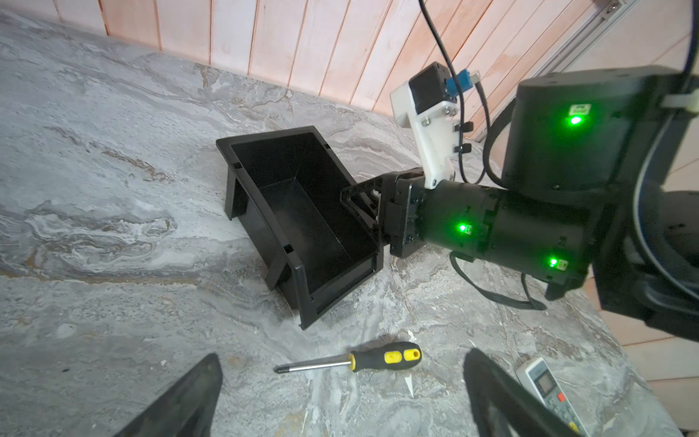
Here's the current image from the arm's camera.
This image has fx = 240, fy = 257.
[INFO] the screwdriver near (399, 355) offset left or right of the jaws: right by 5.6 cm
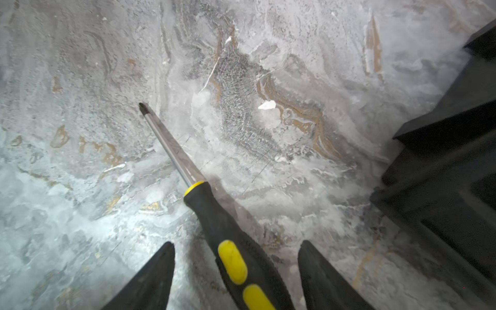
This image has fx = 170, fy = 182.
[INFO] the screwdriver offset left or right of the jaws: right by 0.5 cm
